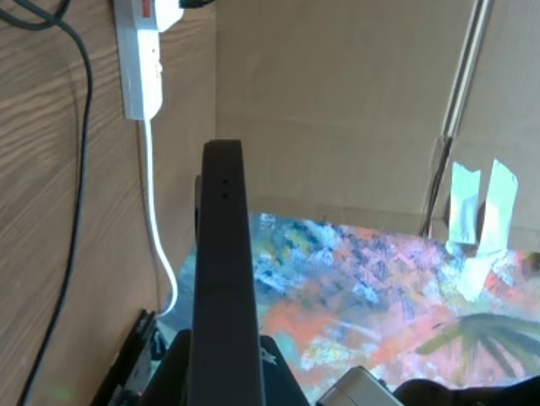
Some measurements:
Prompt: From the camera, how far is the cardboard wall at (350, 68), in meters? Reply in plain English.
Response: Looking through the camera, the cardboard wall at (350, 68) is about 0.836 meters away.

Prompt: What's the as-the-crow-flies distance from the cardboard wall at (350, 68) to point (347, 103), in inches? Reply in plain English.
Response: As the crow flies, the cardboard wall at (350, 68) to point (347, 103) is 2.5 inches.

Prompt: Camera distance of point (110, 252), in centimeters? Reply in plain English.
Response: The camera sees point (110, 252) at a depth of 52.0 centimeters.

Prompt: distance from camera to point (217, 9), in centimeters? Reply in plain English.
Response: Point (217, 9) has a depth from the camera of 82.1 centimeters.

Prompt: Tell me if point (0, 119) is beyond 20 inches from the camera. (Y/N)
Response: N

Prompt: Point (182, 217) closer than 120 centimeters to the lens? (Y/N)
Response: Y

